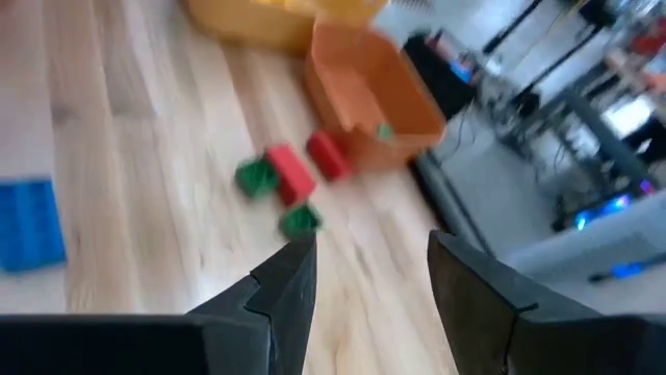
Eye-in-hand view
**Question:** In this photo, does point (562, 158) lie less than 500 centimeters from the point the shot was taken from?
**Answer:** yep

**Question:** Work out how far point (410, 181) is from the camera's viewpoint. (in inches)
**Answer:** The camera is separated from point (410, 181) by 19.1 inches.

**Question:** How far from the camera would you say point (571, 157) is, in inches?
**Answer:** From the viewpoint of this photo, point (571, 157) is 108.7 inches away.

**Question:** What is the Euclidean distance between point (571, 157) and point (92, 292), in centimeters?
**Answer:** The estimated distance from point (92, 292) to point (571, 157) is 329.7 centimeters.

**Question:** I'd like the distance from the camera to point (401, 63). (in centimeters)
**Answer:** Looking through the camera, point (401, 63) is about 49.4 centimeters away.

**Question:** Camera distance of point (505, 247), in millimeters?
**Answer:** Point (505, 247) sits 2051 millimeters from the camera.

